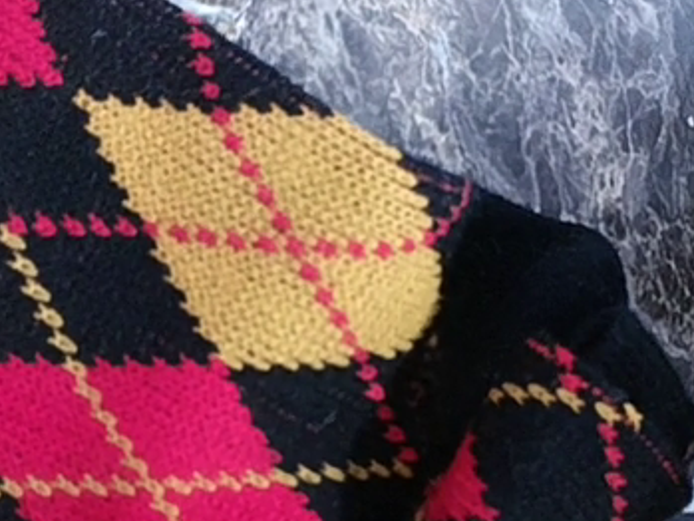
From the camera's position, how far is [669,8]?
147 mm

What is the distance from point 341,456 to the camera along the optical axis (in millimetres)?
90

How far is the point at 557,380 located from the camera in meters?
0.083

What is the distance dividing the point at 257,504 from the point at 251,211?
0.038 meters

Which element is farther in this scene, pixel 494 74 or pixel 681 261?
pixel 681 261

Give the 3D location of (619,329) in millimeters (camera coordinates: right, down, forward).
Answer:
(38, 9, 89)

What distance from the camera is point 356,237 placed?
0.089 meters

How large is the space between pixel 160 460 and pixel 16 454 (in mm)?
18

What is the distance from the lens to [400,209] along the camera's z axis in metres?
0.091

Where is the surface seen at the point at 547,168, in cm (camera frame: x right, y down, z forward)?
(3.7, -1.8, 12.2)

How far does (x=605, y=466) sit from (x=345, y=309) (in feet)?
0.132

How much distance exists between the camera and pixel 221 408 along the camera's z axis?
0.084 metres

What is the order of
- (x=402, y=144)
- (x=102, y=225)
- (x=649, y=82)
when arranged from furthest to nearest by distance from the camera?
(x=649, y=82) → (x=402, y=144) → (x=102, y=225)

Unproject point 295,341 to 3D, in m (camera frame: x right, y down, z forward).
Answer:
(-0.007, 0.010, 0.087)

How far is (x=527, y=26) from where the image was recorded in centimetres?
12.3

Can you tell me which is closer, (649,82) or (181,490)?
(181,490)

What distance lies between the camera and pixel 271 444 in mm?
86

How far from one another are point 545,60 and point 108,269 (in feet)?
0.293

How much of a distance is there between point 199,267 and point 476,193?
0.042m

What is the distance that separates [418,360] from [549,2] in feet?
0.260

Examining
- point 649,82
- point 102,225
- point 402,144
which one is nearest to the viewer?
point 102,225

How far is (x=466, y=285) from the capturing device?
0.094 meters

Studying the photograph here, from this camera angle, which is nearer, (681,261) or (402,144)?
(402,144)
